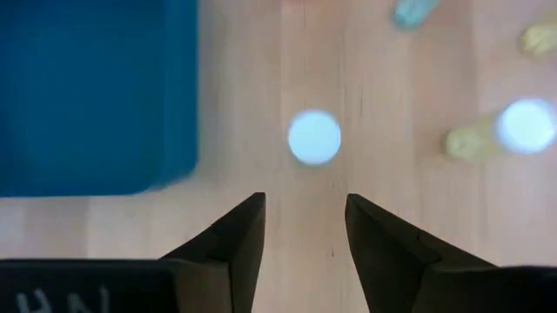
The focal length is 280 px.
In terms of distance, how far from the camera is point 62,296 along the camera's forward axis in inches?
1.41

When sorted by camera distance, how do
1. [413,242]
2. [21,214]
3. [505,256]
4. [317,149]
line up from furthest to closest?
[21,214] → [505,256] → [317,149] → [413,242]

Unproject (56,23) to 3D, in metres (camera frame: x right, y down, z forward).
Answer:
(-0.176, -0.106, 0.218)

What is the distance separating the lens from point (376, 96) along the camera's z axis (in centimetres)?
19.9

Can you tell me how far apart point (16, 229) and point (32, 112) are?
0.09m

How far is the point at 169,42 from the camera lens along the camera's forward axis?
212 mm

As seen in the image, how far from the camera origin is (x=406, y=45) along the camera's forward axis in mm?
201

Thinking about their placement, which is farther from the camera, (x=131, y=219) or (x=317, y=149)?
(x=131, y=219)

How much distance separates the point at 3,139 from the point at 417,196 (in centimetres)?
30.5

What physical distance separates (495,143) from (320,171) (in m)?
0.10

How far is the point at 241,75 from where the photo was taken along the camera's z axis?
206 mm

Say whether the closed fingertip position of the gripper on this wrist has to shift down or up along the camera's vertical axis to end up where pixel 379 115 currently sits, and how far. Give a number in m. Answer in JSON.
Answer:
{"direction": "up", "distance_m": 0.050}

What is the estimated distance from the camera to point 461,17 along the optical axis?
200 millimetres

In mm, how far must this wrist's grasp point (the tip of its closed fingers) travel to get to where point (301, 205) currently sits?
87

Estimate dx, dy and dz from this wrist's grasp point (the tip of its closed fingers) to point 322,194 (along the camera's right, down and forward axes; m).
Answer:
(0.019, 0.005, 0.086)

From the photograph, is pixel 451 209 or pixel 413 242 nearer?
pixel 413 242

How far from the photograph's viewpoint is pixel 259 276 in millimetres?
193

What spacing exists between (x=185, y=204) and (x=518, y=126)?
20.1cm

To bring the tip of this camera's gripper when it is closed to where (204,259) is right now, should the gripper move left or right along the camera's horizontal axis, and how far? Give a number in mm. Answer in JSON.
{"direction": "left", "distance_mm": 26}

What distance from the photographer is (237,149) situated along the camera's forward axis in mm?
202

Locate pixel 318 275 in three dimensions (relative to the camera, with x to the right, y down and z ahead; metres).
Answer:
(0.026, 0.079, 0.190)

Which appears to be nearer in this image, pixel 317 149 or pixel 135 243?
pixel 317 149

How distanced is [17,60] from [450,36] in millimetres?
326

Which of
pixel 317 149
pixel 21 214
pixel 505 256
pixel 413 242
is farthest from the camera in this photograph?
pixel 21 214

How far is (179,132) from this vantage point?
8.04 inches

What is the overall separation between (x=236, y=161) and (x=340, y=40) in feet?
0.38

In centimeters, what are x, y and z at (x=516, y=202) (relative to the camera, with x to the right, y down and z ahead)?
(15.9, 2.9, 18.8)
